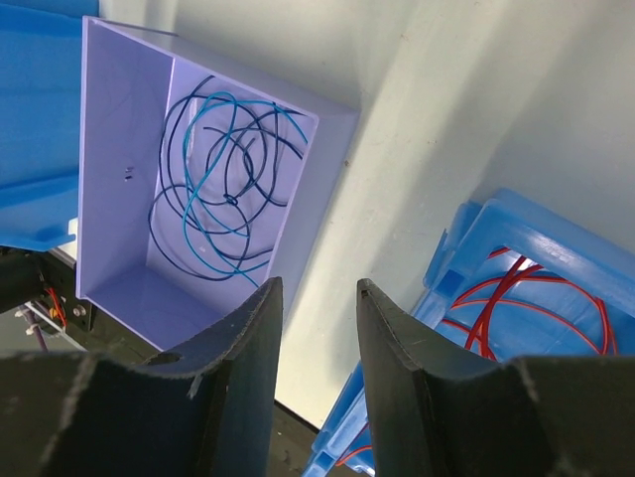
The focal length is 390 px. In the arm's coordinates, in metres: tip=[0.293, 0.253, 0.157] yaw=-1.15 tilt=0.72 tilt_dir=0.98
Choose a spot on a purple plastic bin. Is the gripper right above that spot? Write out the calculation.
Purple plastic bin: pixel (140, 70)
Going straight down, the gripper lands at: (404, 211)
Error right in the picture ≈ -0.191 m
Error up in the picture ≈ 0.097 m
Picture right, in the arm's axes = (cos(yaw), sin(yaw)) = (cos(-1.15), sin(-1.15)) = (0.408, -0.913)
Picture up, in the arm's axes = (-sin(yaw), cos(yaw)) = (0.913, 0.408)
Move = error right * picture right + error up * picture up = -0.191 * (0.408, -0.913) + 0.097 * (0.913, 0.408) = (0.011, 0.214) m
New position = tip + move = (0.293, 0.253) + (0.011, 0.214) = (0.304, 0.467) m
Length of the move = sqrt(0.011^2 + 0.214^2) = 0.214 m
Lined up (within 0.02 m)? 0.214 >= 0.02, so no
